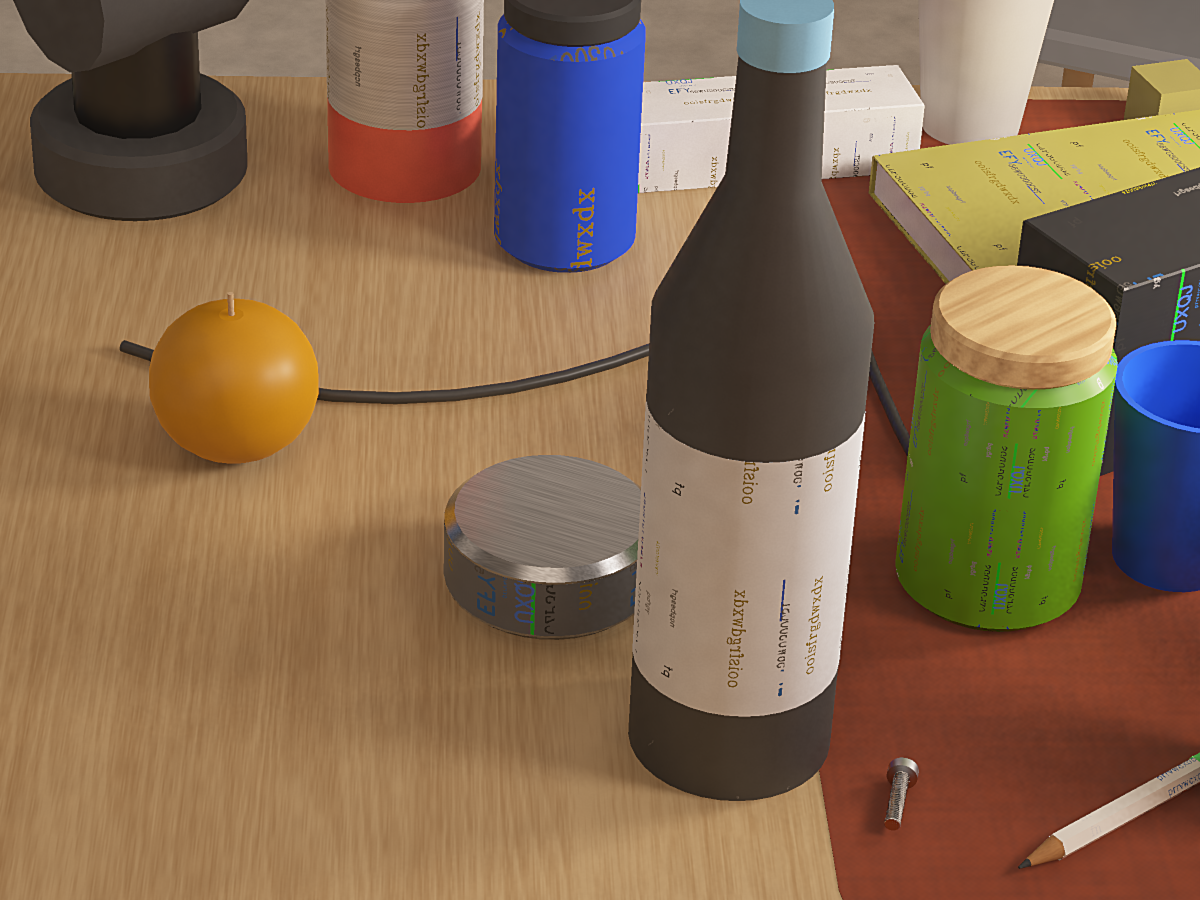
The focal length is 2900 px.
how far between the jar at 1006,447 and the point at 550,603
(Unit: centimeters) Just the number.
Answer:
18.4
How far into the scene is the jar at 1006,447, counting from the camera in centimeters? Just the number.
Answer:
109.2
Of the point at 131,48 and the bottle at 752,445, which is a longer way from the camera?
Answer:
point at 131,48
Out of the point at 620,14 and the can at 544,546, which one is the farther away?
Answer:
point at 620,14
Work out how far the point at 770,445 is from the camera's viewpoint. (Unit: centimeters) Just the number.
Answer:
97.0
